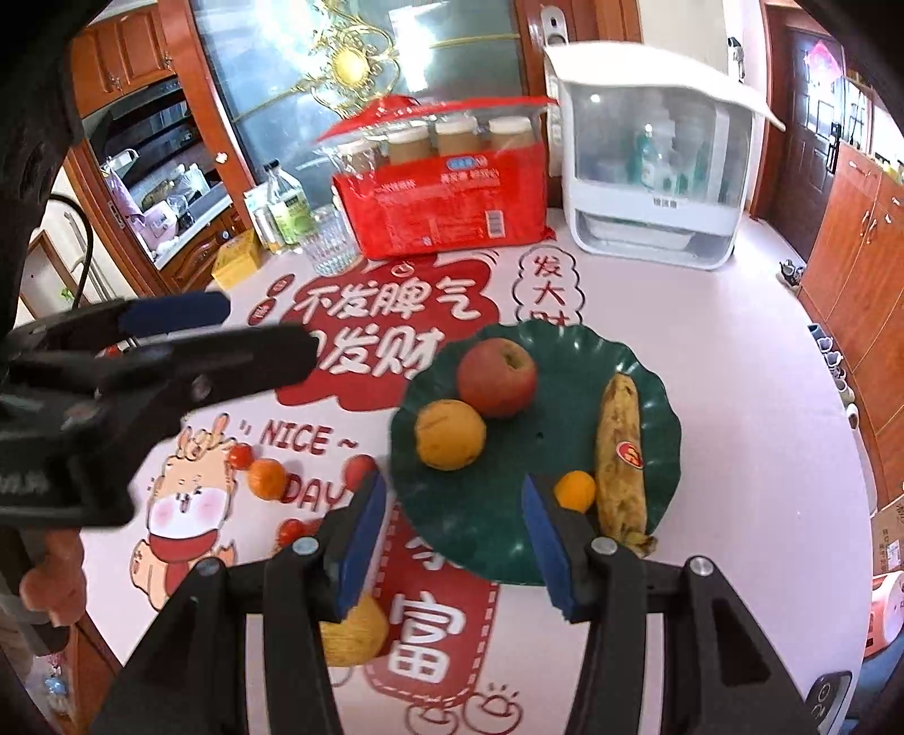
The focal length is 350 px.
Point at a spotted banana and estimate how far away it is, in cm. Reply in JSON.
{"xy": [622, 453], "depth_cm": 22.1}
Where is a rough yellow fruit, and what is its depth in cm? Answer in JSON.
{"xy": [353, 631], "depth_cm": 16.9}
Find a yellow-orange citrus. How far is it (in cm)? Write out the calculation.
Location: (451, 434)
Edges: (414, 435), (486, 435)
Apparent span = 486 - 414 = 72 px
Real span ≈ 5.2 cm
Distance = focal length * real span / apparent span = 350 * 5.2 / 72 = 25.3 cm
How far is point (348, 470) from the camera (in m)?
0.264
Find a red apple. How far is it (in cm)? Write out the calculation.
Location: (496, 377)
Edges: (456, 378), (537, 378)
Apparent span = 537 - 456 = 81 px
Real span ≈ 6.4 cm
Distance = focal length * real span / apparent span = 350 * 6.4 / 81 = 27.7 cm
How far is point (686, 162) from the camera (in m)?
0.277
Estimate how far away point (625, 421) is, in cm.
23.5
